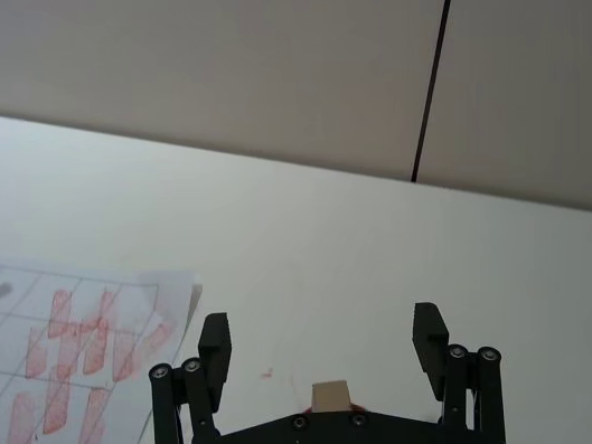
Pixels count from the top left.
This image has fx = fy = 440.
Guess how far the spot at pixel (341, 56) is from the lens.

Depth: 13.6 in.

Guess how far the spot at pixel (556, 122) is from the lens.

Depth: 13.6 in.

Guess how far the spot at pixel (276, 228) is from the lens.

Depth: 14.1 in.

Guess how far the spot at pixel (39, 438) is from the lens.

Depth: 10.1 in.

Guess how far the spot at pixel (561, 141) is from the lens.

Depth: 14.0 in.

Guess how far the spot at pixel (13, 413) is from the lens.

Depth: 10.5 in.

